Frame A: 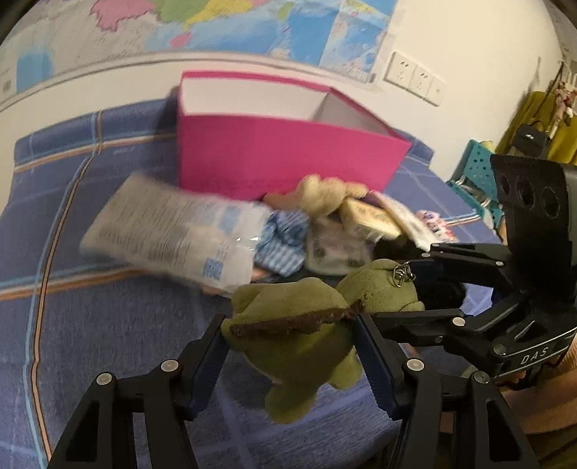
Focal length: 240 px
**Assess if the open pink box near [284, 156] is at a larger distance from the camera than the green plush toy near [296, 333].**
yep

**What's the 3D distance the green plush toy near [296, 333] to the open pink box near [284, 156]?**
It comes to 18.4 centimeters.

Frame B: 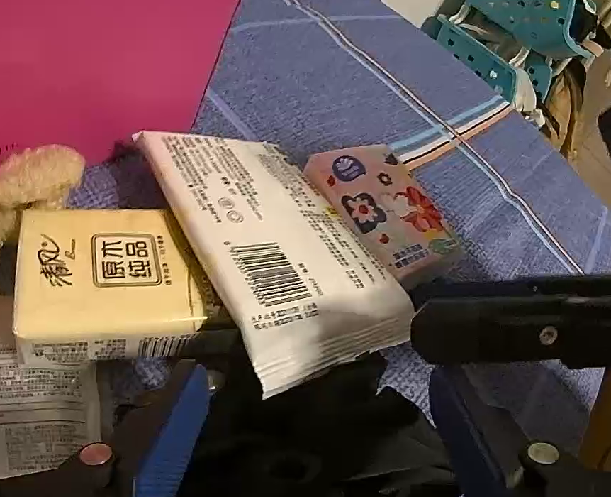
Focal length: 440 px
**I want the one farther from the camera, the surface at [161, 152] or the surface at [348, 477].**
The surface at [161, 152] is the farther one.

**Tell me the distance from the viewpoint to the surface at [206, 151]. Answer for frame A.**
It's about 19.8 centimeters away.

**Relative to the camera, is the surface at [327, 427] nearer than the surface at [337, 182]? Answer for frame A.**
yep

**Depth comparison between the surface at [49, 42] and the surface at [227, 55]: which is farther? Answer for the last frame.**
That's the surface at [227, 55].

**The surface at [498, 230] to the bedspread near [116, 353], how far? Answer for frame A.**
Just about 134.8 centimeters.

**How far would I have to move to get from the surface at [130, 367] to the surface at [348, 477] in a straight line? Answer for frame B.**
About 7.9 centimeters.

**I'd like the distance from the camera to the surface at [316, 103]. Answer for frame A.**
Looks like 43.3 centimeters.

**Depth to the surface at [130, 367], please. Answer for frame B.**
Depth: 13.5 centimeters.

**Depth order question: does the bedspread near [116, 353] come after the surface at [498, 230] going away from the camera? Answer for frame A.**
nope

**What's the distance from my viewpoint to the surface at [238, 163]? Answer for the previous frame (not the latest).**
I'd estimate 22.2 centimeters.

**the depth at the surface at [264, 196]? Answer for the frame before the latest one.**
26.5 centimeters from the camera.

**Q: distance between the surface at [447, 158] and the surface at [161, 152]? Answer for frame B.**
Approximately 19.9 centimeters.

